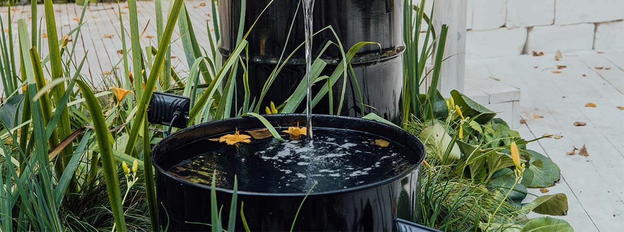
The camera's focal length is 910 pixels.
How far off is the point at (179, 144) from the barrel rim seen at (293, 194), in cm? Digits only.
43.4

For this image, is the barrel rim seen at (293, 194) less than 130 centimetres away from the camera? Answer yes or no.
no

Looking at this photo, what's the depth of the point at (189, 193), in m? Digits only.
1.790

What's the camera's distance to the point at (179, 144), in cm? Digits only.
205.1

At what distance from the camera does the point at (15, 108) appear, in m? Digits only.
2.298

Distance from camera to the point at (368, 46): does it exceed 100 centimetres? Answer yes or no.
yes

